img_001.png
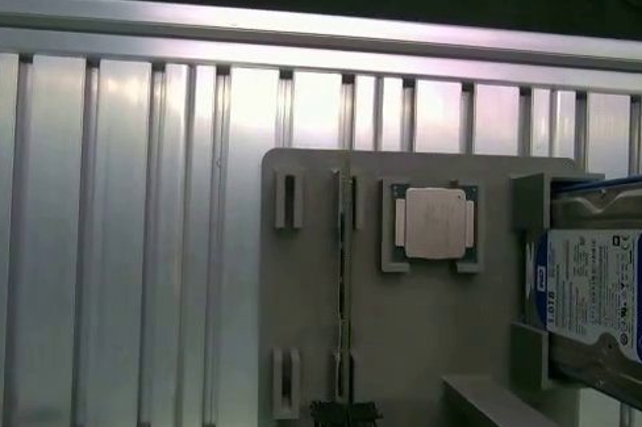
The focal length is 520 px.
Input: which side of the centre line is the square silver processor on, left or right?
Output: right
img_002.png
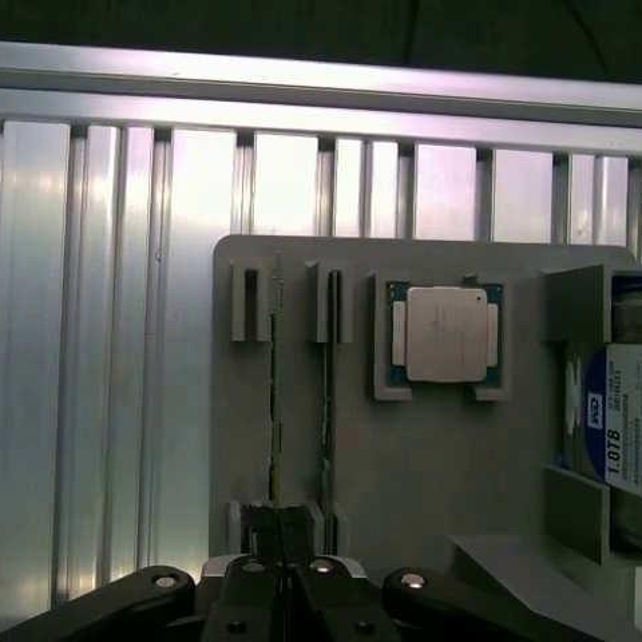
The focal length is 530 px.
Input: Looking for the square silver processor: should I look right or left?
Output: right
